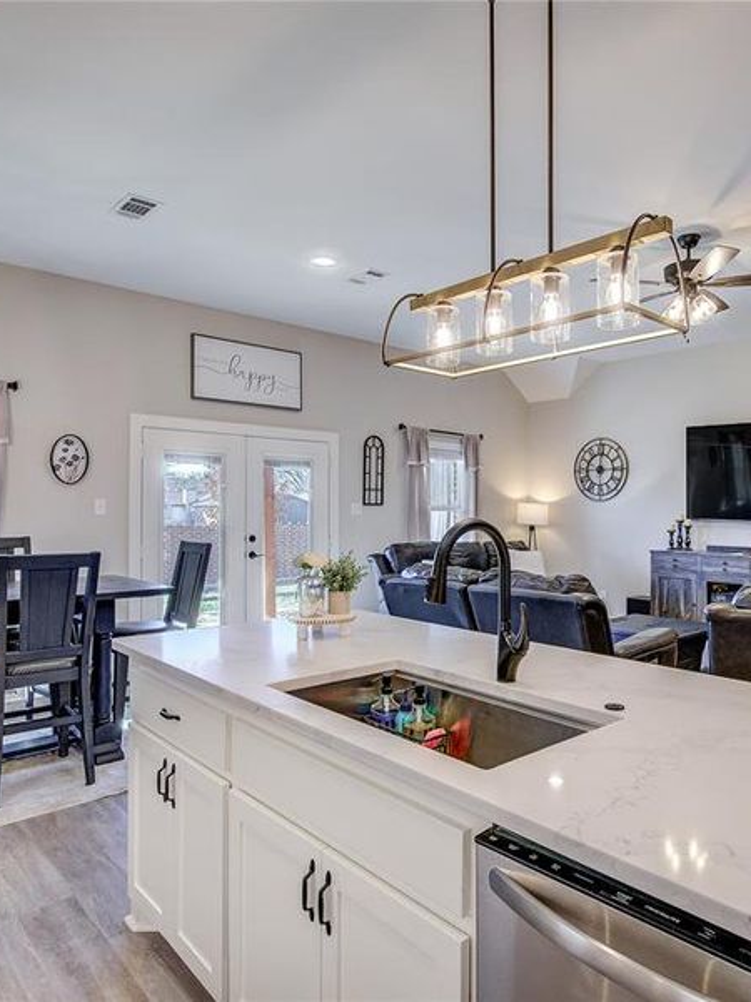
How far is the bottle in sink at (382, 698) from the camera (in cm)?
186.3
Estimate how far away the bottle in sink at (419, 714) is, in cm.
181.1
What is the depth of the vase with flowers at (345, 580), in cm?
234.0
